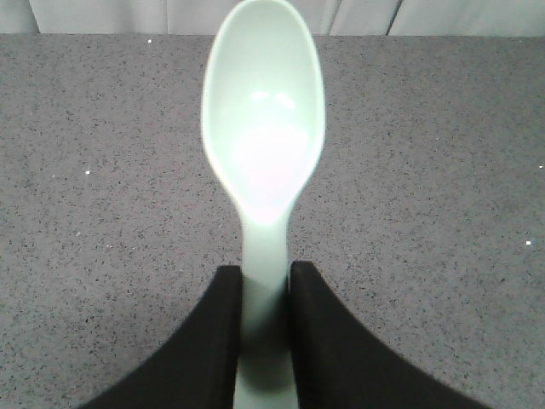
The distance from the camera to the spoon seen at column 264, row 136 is 15 centimeters.
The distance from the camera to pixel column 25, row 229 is 44 centimeters.
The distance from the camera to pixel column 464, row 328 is 43 centimeters.
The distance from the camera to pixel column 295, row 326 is 11 centimeters.
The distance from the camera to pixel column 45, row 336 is 39 centimeters.
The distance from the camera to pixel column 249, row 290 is 11 centimeters.
